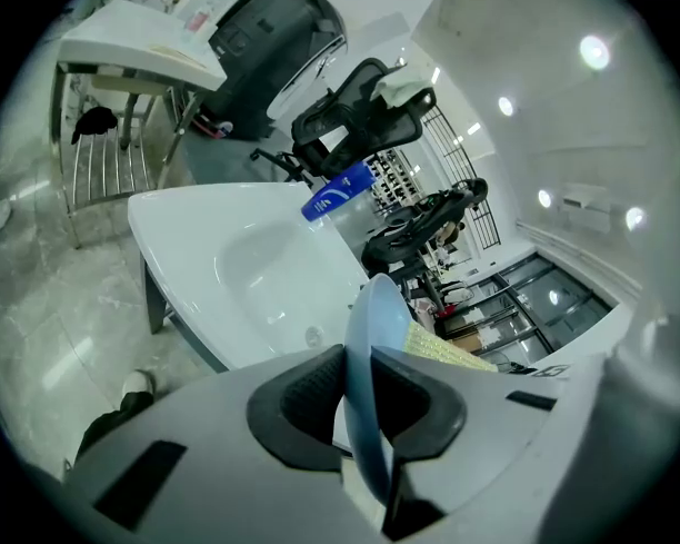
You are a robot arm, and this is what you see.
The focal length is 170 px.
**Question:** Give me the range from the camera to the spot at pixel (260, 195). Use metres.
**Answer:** 0.279

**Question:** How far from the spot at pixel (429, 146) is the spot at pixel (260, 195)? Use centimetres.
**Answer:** 618.9

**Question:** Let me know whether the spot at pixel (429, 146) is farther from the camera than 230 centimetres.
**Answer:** Yes.

